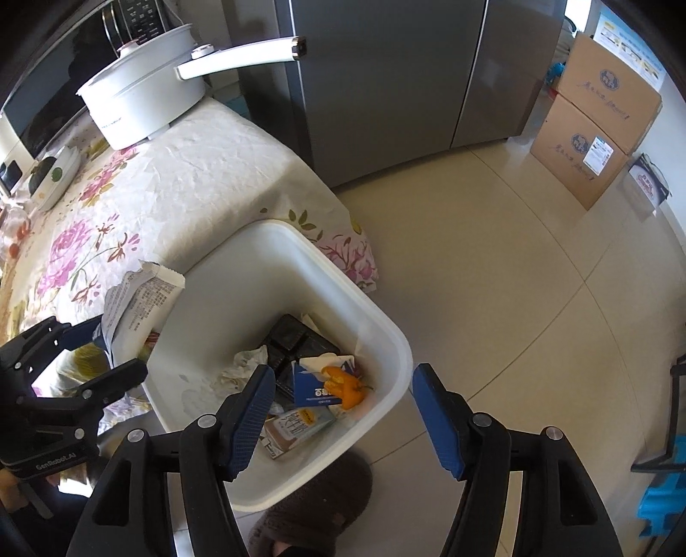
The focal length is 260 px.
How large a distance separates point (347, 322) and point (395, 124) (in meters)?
0.442

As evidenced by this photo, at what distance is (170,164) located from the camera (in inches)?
9.76

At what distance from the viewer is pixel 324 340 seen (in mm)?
406

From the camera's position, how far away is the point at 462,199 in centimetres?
59.4

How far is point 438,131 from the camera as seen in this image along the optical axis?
52.9cm

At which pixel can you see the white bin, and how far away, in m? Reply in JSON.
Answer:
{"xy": [385, 334], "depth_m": 0.215}

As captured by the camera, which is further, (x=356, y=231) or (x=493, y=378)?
(x=493, y=378)

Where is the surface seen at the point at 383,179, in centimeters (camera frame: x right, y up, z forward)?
(9.7, 30.9, 61.5)

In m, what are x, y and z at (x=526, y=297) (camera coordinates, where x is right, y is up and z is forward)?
(0.413, 0.009, 0.497)

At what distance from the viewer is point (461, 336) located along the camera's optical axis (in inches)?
18.65

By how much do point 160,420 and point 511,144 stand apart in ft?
3.865

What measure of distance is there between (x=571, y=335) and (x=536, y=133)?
2.691ft

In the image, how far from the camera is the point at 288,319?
0.418m

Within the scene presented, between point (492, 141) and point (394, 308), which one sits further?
point (492, 141)

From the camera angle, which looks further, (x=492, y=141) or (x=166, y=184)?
(x=492, y=141)

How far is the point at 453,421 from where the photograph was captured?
75 mm

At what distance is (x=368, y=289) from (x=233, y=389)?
0.880 ft

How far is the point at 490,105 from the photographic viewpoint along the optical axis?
0.499 meters
